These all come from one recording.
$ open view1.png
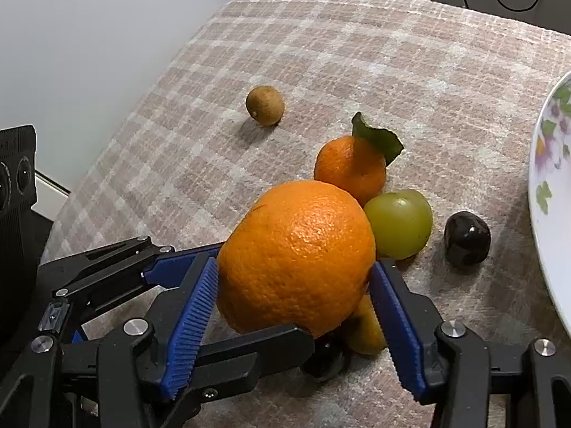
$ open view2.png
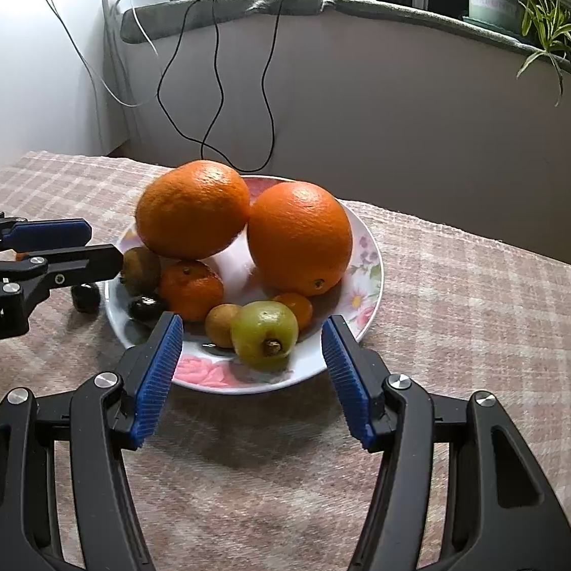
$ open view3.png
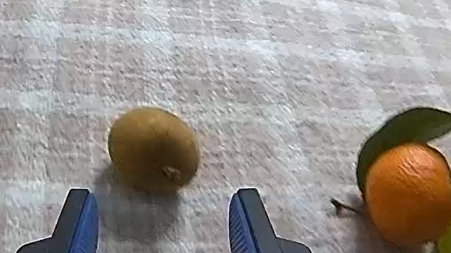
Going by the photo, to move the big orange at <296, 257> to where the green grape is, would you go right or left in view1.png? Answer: Right.
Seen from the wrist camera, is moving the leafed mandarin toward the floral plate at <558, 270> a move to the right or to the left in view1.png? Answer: Right.
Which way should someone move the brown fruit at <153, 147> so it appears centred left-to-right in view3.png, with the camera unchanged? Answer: Right.
